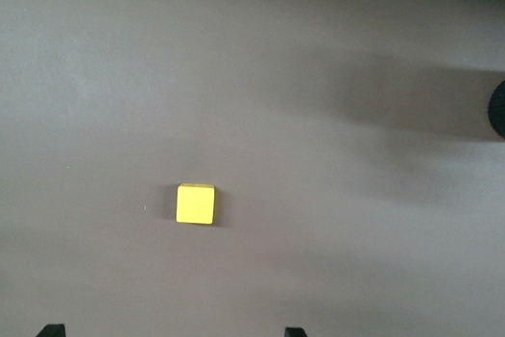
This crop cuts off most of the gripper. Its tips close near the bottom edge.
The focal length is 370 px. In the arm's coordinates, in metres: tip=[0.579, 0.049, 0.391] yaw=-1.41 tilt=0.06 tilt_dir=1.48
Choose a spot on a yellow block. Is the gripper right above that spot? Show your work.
Yellow block: at (195, 204)
Where the gripper would land: (206, 219)
Error right in the picture ≈ -0.016 m
Error up in the picture ≈ 0.020 m
Picture right, in the arm's axes = (cos(yaw), sin(yaw)) = (cos(-1.41), sin(-1.41)) = (0.160, -0.987)
Picture up, in the arm's axes = (-sin(yaw), cos(yaw)) = (0.987, 0.160)
Move = error right · picture right + error up · picture up = -0.016 · (0.160, -0.987) + 0.020 · (0.987, 0.160) = (0.017, 0.019) m
New position = tip + move = (0.579, 0.049) + (0.017, 0.019) = (0.596, 0.068) m
Length of the move = √(0.017² + 0.019²) = 0.025 m
Lined up (within 0.02 m)? 0.025 ≥ 0.02, so no
